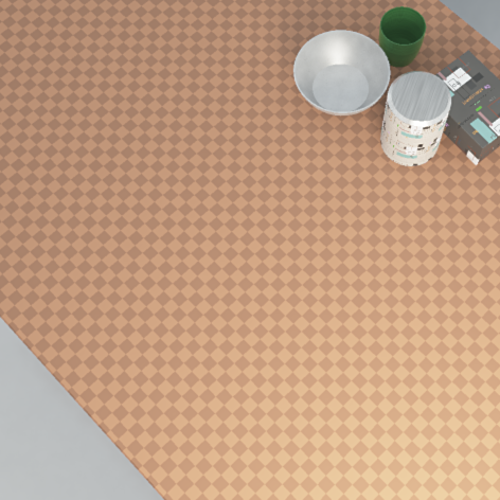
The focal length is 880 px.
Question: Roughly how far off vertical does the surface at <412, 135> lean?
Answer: ~0 deg

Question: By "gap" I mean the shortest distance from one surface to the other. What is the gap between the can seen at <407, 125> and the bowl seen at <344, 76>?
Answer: ~1.7 cm

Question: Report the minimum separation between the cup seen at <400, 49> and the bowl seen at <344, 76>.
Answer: ~0.7 cm

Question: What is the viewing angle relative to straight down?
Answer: ~21 deg

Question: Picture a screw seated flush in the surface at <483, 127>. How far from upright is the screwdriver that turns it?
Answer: ~0 deg

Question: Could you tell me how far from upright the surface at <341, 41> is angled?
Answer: ~27 deg

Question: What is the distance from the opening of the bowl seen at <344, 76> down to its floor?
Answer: ~4.0 cm

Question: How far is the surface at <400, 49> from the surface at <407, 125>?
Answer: ~14.7 cm

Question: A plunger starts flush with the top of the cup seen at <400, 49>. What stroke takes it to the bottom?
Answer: ~5.7 cm

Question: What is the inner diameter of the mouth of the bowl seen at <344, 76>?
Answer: ~11.8 cm

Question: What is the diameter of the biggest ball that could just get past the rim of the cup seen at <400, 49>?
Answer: ~5.6 cm

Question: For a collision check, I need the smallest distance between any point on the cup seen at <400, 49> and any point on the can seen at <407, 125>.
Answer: ~6.7 cm

